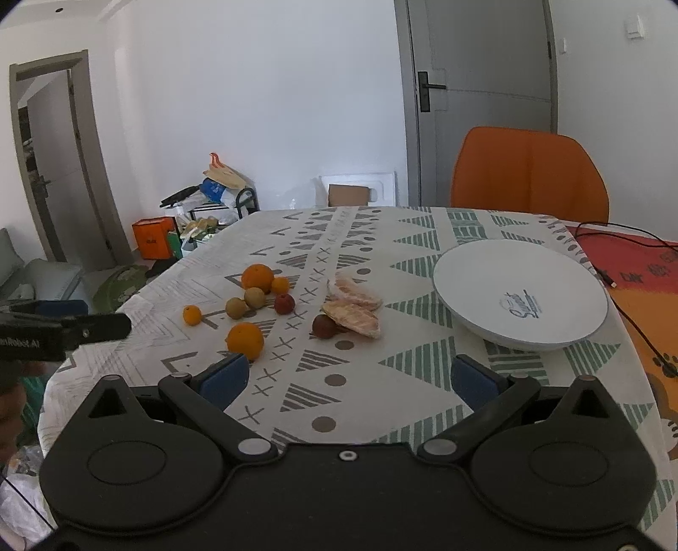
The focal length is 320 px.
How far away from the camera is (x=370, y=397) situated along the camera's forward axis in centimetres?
25.3

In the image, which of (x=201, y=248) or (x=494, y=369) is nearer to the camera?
(x=494, y=369)

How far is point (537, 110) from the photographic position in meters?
1.338

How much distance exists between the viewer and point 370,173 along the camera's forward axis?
1.795 metres

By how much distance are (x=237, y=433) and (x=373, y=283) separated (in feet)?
1.140

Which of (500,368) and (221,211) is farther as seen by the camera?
(221,211)

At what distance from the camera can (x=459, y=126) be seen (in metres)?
1.521

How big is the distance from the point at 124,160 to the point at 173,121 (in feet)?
2.252

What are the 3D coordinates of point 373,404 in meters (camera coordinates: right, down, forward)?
(0.020, 0.102, 0.246)

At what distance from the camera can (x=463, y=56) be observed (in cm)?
129.9

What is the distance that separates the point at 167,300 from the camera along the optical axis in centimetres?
41.3

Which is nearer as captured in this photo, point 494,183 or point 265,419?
point 265,419

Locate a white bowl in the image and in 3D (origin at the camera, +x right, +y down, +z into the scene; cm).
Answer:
[479,271], at (16.3, -1.1, 37.1)

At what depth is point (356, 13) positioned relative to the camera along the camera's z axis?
129.1 centimetres

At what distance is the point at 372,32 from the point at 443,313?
172.4cm

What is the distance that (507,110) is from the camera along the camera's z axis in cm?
139.3

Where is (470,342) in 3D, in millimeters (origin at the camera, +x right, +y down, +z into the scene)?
(120, 61, 294)

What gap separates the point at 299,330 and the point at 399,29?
1733 millimetres
